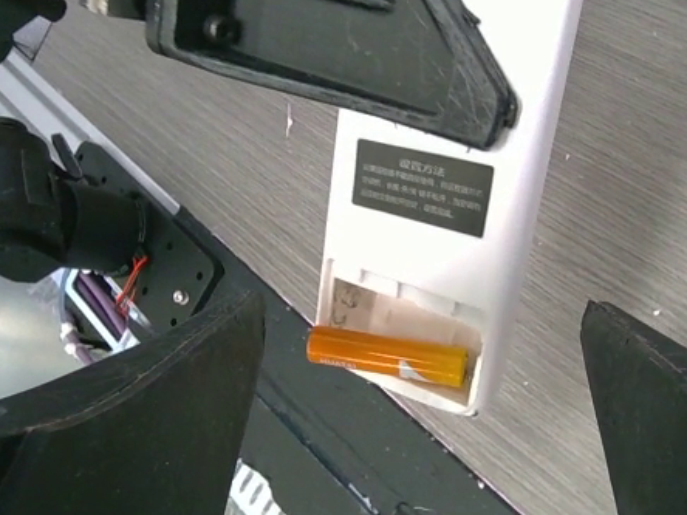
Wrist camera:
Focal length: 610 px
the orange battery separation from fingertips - 0.015 metres
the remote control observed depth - 0.151 metres
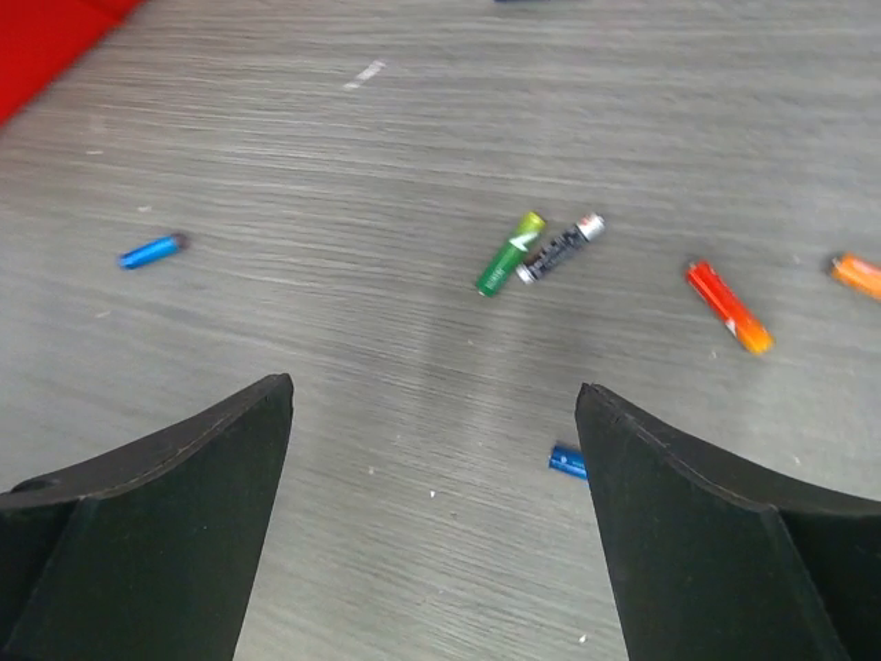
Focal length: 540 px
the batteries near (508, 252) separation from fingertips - 0.114 metres
